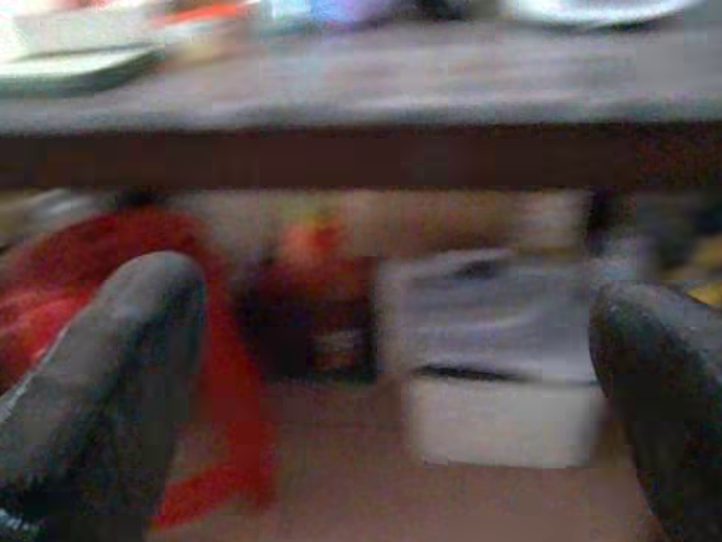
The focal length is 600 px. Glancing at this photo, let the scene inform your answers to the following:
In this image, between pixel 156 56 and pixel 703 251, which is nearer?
pixel 156 56

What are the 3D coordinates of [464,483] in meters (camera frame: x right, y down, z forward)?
(0.171, 0.350, 0.994)

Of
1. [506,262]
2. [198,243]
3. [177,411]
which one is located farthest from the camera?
[506,262]

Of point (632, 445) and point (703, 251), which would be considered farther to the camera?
point (703, 251)

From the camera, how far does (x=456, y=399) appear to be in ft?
3.162

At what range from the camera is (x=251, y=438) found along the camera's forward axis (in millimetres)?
890

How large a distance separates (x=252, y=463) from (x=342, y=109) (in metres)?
0.600

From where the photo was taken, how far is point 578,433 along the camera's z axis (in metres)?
0.982

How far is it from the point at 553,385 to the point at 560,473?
186 mm

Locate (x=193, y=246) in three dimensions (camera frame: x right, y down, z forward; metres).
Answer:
(-0.230, -0.034, 0.822)

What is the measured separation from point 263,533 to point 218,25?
0.732m

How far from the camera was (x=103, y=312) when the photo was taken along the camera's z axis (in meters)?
0.077

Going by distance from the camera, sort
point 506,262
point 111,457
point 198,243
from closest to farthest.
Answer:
point 111,457
point 198,243
point 506,262

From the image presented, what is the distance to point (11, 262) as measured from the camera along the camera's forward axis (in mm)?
840

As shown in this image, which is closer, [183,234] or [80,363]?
[80,363]

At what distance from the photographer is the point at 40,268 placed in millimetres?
799

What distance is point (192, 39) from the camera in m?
0.694

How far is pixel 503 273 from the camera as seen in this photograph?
1.045 m

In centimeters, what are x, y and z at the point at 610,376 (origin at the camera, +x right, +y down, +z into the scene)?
(4.0, 1.7, 9.7)

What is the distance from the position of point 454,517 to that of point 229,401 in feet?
1.300

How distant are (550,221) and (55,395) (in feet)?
3.471

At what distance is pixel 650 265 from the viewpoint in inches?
41.18

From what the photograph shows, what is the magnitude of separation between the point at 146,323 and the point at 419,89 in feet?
1.574
